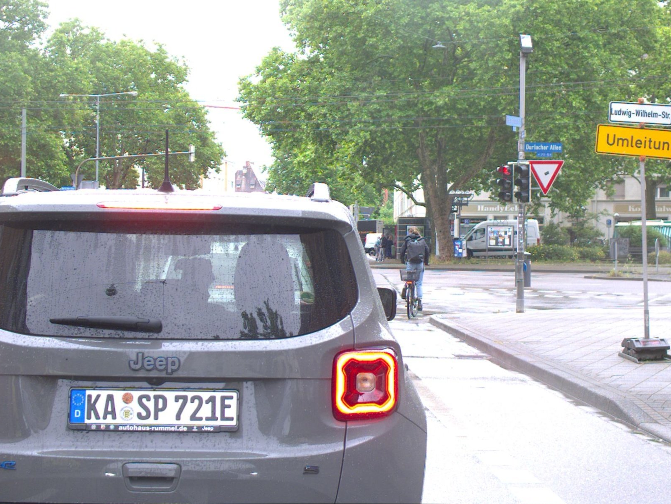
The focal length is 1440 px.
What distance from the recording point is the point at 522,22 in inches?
2703

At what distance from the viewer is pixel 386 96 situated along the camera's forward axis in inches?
2792

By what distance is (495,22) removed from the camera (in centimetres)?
6866

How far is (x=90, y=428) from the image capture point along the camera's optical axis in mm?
4361

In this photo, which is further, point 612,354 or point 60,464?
point 612,354

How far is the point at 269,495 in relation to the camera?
4339 millimetres

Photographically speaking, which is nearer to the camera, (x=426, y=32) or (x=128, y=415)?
(x=128, y=415)

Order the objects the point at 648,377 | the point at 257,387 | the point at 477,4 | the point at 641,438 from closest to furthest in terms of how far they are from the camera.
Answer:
1. the point at 257,387
2. the point at 641,438
3. the point at 648,377
4. the point at 477,4

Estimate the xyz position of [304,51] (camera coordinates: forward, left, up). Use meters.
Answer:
(78.68, 1.70, 10.91)

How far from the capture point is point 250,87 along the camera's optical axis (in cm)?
7585

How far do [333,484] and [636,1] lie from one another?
70.2 m

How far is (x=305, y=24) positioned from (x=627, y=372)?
201 ft

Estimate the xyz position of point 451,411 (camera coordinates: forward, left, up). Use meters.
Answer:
(12.85, -1.04, -1.41)

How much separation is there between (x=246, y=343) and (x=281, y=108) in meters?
69.9

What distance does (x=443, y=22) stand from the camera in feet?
232

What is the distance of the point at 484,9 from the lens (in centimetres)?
6904

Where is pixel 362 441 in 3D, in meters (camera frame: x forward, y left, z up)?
(4.46, -0.08, -0.58)

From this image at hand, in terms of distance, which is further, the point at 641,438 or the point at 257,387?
the point at 641,438

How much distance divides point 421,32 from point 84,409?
221 feet

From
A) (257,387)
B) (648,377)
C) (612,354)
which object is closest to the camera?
(257,387)

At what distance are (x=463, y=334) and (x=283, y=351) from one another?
62.4 feet

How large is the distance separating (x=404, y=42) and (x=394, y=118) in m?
4.11

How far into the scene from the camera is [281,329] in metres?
4.35
